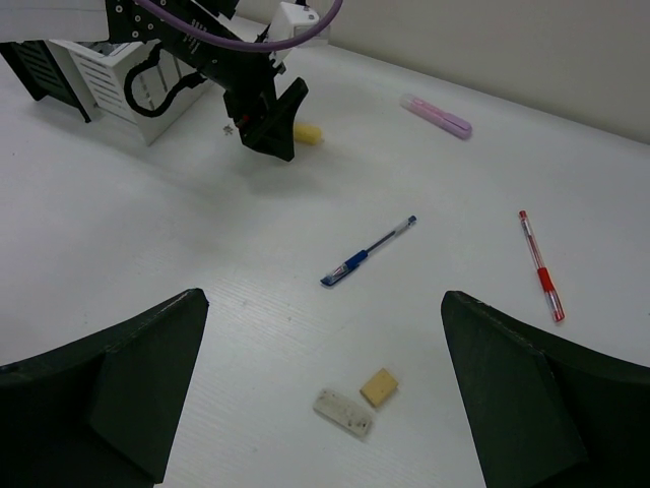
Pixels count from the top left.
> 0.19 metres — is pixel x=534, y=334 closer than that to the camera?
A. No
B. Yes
B
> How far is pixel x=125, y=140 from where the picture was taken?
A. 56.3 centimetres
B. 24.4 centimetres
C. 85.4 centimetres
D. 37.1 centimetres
A
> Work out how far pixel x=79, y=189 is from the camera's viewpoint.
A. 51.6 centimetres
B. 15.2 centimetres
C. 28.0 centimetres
A
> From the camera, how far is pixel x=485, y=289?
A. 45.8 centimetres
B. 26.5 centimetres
A
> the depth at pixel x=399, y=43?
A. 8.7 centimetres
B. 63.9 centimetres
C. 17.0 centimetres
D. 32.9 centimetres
B
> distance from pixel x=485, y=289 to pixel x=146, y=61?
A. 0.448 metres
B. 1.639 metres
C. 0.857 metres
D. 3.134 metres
A
